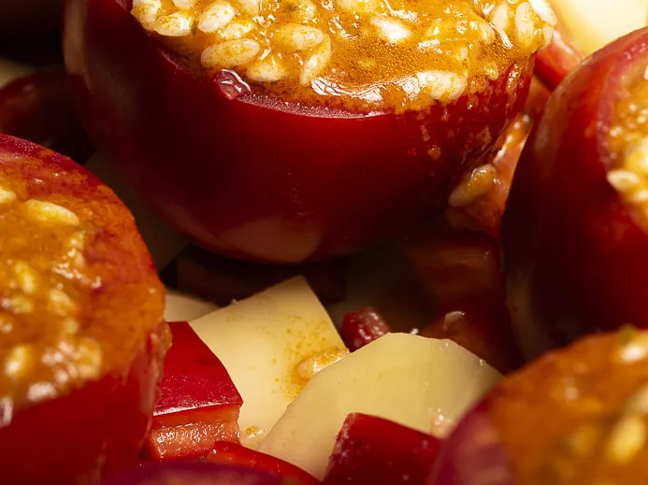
| distance from camera to the tomato seen at (252,127) | 31 centimeters |
| straight-line distance the tomato seen at (252,127) to the diced potato chunk seen at (381,392) | 4 centimeters |
| camera-to-stuffed tomato seen at (296,38) distance | 31 centimeters |
| measured distance point (599,260) to the stuffed tomato seen at (296,38) | 5 centimeters |
| range to the diced potato chunk seen at (381,392) | 32 centimeters |
| range to point (458,212) | 34 centimeters |
| point (599,260) distance from lens | 30 centimeters |
